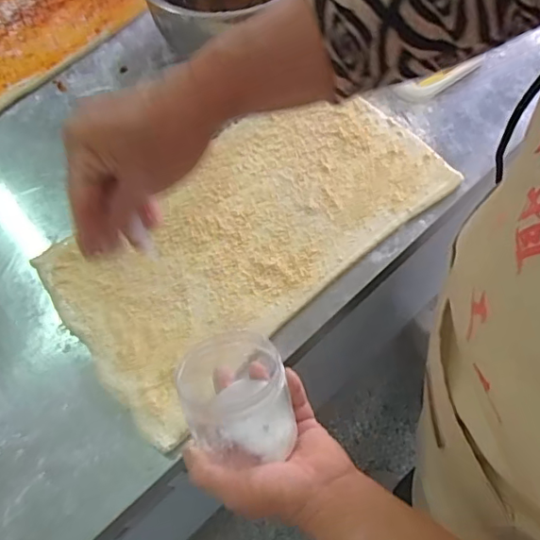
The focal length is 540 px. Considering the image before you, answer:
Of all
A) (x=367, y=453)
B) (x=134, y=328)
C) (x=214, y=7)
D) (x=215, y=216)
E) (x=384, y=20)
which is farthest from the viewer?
(x=367, y=453)

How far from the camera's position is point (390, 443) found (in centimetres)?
125.3

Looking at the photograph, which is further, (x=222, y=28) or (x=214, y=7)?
(x=214, y=7)

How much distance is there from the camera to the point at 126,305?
1.984ft

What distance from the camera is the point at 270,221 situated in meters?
0.645

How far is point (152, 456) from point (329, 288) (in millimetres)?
259

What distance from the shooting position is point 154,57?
2.563 ft

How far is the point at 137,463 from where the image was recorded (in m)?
0.536

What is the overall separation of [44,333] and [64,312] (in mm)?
31

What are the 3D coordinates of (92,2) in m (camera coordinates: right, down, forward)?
(-0.260, -0.393, 0.822)

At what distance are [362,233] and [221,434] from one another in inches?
13.02

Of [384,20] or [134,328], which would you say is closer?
[384,20]

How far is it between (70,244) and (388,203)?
38.1 cm

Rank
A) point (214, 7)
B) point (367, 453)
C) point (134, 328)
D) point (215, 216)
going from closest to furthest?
point (134, 328) < point (215, 216) < point (214, 7) < point (367, 453)

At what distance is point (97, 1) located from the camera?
82.0 centimetres

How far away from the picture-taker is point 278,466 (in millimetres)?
406

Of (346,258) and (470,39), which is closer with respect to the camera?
(470,39)

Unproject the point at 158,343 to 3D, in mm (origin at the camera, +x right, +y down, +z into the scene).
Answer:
(-120, 79, 584)

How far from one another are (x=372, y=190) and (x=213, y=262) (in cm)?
21.0

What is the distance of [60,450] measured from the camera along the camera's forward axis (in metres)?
0.548

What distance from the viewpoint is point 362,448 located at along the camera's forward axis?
125.4 centimetres

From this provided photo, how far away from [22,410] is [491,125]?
0.656 meters

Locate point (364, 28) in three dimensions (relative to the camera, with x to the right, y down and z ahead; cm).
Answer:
(5.5, -14.0, 32.3)
